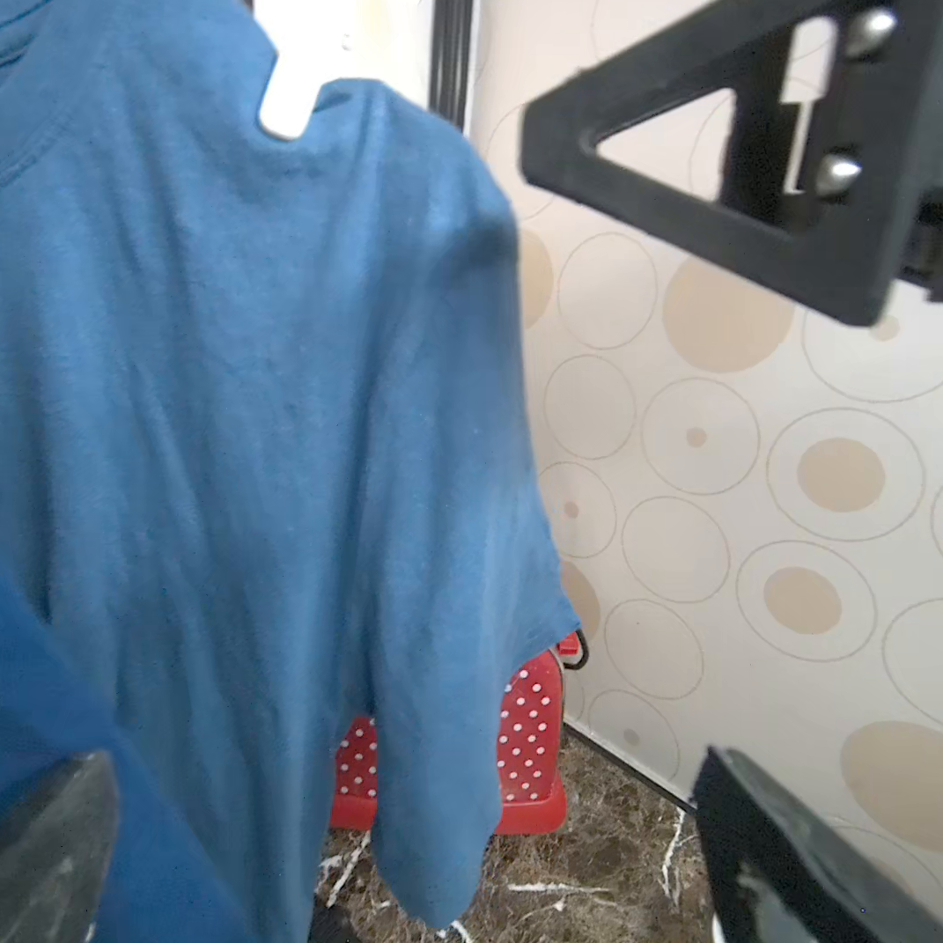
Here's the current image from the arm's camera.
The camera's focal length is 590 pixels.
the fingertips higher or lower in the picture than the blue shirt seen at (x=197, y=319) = lower
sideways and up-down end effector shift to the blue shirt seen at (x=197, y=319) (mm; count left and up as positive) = (+73, +33)
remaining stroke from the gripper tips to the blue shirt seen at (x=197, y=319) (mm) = 141
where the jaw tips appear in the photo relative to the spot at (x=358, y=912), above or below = above
